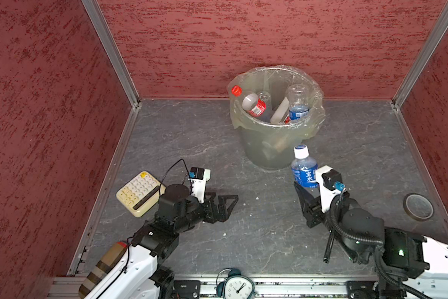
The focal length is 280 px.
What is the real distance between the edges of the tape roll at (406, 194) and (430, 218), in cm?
9.8
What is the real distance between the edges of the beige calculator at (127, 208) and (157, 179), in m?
0.128
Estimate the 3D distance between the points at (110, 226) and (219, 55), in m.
0.711
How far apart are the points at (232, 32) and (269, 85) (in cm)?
23.8
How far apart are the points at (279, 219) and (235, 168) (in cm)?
24.4
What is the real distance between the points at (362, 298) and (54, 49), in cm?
109.8
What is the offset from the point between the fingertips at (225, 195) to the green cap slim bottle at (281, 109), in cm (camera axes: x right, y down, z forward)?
17.7, -26.3, 12.8
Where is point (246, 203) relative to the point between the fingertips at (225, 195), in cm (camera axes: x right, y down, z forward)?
5.8, 5.6, 11.1
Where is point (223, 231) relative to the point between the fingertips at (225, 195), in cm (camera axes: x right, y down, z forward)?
-1.3, 12.7, 5.1
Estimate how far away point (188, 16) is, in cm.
96.3
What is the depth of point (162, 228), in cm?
64.5
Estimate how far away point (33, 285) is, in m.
0.714
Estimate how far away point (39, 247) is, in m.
0.721
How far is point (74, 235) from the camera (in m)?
0.877
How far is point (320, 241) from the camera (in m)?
0.858
